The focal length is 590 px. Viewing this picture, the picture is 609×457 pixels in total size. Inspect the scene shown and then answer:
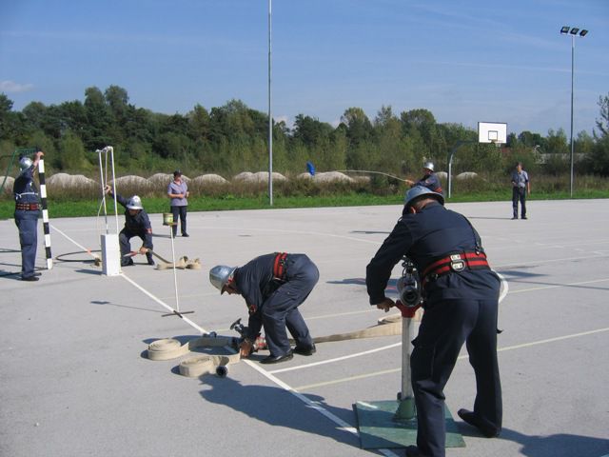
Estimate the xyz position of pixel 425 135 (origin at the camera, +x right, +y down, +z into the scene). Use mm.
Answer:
(14446, -11047, 70625)

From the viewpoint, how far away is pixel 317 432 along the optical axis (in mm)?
4758

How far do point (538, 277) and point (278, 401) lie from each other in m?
7.54

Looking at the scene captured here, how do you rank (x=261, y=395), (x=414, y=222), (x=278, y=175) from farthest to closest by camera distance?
(x=278, y=175) > (x=261, y=395) > (x=414, y=222)

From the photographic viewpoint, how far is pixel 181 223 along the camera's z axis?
58.7 ft

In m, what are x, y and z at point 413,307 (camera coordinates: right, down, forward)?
(0.83, 0.60, 4.49)

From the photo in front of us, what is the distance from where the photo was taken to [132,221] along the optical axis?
1290cm

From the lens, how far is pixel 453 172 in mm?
53188

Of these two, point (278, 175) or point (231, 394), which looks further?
point (278, 175)

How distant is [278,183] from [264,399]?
3933 centimetres

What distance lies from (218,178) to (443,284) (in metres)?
40.4

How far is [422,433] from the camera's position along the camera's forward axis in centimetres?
416

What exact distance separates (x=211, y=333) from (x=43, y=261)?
847 cm

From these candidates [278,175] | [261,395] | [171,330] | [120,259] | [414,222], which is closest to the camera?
[414,222]

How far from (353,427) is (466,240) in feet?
6.00

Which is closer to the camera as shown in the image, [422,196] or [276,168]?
[422,196]

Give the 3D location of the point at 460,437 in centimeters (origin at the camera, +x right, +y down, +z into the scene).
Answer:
(120, 161, 457)

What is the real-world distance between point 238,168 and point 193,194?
11.2m

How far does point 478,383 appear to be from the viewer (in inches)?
181

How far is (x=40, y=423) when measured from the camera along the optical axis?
5.00 metres

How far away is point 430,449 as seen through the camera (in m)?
4.09

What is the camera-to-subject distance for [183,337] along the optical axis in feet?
24.5
